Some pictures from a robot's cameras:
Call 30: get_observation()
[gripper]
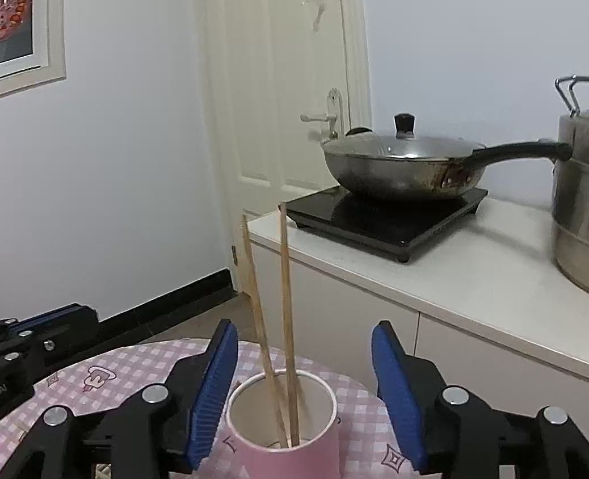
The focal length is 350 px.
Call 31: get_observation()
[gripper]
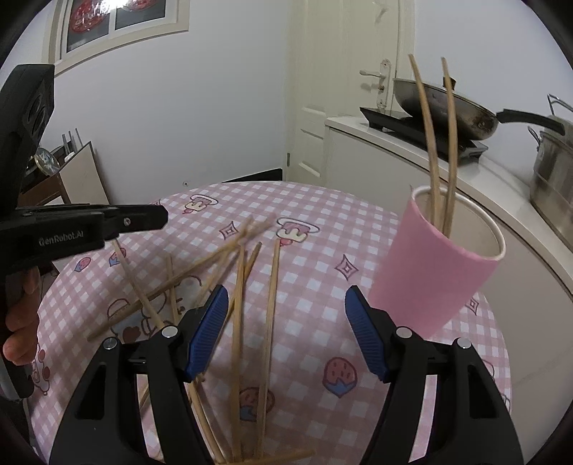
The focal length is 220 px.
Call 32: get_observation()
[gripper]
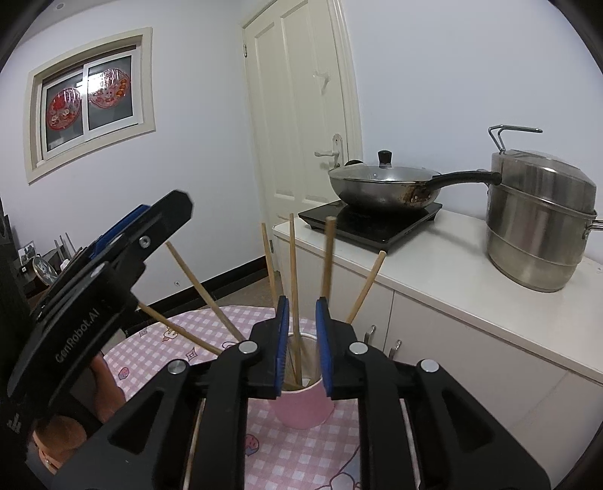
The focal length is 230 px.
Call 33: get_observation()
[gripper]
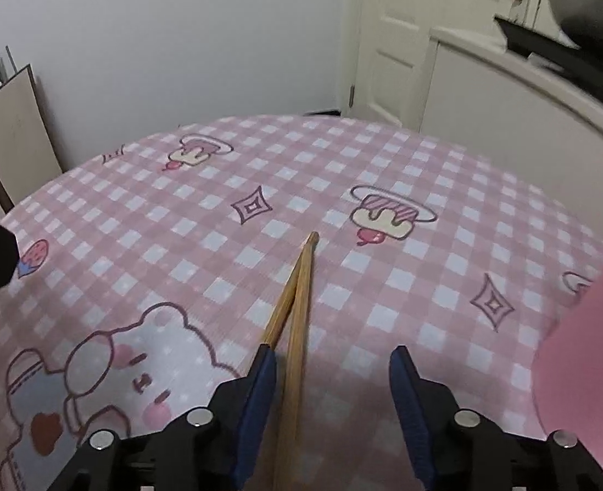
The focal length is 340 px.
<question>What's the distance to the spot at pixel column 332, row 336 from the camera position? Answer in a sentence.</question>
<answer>The spot at pixel column 332, row 336 sits about 13.9 centimeters away.</answer>
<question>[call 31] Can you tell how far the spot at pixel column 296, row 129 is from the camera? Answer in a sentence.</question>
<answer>The spot at pixel column 296, row 129 sits about 143.7 centimeters away.</answer>
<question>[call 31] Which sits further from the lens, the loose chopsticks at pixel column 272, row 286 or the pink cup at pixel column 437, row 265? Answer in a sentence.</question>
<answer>The loose chopsticks are deeper.</answer>
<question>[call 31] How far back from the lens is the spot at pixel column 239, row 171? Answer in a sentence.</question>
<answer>That's 161.5 centimeters.</answer>
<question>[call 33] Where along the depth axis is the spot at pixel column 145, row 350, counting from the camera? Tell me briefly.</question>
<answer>13.3 centimeters, roughly.</answer>
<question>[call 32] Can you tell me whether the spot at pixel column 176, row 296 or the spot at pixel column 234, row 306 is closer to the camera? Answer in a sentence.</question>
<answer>The spot at pixel column 234, row 306 sits closer.</answer>
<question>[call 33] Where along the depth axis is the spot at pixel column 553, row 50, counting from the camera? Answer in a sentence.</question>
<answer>Its depth is about 28.2 centimeters.</answer>
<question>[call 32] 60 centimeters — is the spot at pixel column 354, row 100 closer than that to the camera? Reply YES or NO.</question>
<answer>NO</answer>
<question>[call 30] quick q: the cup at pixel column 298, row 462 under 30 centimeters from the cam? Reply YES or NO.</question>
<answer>YES</answer>
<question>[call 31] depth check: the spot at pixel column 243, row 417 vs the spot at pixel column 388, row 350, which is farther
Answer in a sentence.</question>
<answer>The spot at pixel column 243, row 417 is the farther one.</answer>
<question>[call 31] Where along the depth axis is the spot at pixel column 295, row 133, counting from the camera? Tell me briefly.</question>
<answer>Around 146.1 centimeters.</answer>
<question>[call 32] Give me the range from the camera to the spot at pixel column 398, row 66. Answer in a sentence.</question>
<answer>It's roughly 59.3 centimeters from the lens.</answer>
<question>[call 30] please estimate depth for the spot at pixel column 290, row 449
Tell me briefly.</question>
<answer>Maybe 19.3 centimeters.</answer>
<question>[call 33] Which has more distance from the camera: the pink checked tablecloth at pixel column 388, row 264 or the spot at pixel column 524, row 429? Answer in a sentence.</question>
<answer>The pink checked tablecloth at pixel column 388, row 264 is the more distant one.</answer>
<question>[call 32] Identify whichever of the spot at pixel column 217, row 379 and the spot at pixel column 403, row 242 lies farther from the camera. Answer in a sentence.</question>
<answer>The spot at pixel column 403, row 242 is the more distant one.</answer>
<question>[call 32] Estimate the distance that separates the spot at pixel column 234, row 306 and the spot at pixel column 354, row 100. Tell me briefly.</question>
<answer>Close to 86.9 centimeters.</answer>
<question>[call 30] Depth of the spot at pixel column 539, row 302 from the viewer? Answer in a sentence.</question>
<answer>It's about 35.9 centimeters away.</answer>
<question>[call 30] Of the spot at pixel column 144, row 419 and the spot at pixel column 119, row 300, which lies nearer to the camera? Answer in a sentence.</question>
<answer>The spot at pixel column 144, row 419 sits closer.</answer>
